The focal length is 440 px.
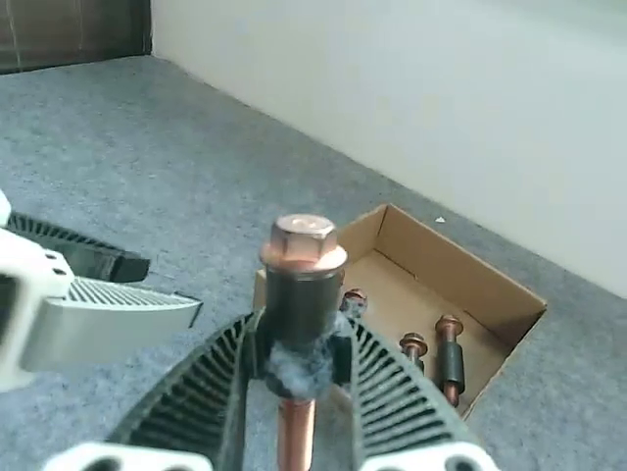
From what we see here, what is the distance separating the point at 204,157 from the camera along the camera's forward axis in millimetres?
502

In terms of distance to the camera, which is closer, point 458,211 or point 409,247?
point 409,247

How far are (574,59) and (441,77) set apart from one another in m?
0.122

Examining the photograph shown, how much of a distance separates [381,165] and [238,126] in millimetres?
195

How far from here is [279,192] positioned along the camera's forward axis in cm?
47.4

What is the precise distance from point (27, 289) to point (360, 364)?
3.68 inches

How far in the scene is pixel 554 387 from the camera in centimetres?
33.1

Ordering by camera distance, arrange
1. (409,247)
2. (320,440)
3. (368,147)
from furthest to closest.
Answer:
(368,147) → (409,247) → (320,440)

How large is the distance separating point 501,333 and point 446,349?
0.064m

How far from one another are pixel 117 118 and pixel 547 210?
0.498m

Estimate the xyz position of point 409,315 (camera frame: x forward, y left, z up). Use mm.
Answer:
(362, -69, -65)

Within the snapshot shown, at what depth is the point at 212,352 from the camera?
102 mm

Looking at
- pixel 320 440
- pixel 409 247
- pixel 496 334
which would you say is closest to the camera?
pixel 320 440

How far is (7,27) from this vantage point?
1.865 feet

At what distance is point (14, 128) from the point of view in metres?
0.479

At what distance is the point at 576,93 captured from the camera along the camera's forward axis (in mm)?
392

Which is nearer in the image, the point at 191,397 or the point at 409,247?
the point at 191,397

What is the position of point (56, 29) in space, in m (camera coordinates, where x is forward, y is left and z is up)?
(0.615, 0.375, 0.287)

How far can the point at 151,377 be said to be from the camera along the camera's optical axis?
0.915ft

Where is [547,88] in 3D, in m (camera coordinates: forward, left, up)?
(0.405, -0.202, 0.134)

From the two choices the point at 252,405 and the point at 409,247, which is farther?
the point at 409,247

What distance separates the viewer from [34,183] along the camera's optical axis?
0.411m

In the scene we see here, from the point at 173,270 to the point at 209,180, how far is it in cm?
14.2
